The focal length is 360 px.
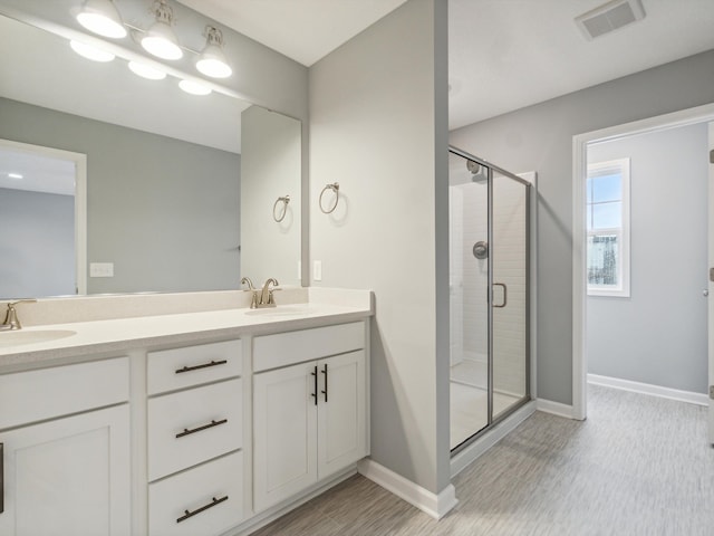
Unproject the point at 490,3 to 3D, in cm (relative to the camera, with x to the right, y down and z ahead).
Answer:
(68, -135, 182)

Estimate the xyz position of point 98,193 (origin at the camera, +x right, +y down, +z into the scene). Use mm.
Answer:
(-1181, -339, 1633)

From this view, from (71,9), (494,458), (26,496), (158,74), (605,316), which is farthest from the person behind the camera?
(605,316)

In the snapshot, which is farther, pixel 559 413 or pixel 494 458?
pixel 559 413

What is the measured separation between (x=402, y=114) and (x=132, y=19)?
131cm

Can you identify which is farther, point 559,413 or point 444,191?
point 559,413

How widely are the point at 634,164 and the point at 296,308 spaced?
11.0 feet

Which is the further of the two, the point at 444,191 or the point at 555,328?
the point at 555,328

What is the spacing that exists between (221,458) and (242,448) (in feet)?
0.29

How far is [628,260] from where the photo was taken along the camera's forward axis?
131 inches

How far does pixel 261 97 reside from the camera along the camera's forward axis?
6.89ft

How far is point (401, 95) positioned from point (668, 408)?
320cm

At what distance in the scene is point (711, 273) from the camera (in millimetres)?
2264

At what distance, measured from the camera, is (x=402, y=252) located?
1.80 m

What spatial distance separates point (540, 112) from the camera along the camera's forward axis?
2896 millimetres

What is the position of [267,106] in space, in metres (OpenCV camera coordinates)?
(-0.54, -0.96, 2.13)

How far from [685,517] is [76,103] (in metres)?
3.29

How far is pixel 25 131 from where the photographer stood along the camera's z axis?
1.47 m

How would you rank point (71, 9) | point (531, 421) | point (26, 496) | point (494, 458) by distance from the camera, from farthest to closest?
point (531, 421) > point (494, 458) > point (71, 9) > point (26, 496)

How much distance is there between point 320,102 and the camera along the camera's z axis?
7.42 feet

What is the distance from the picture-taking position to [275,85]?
217 centimetres

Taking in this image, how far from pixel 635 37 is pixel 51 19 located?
2.99 m

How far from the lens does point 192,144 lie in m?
1.91
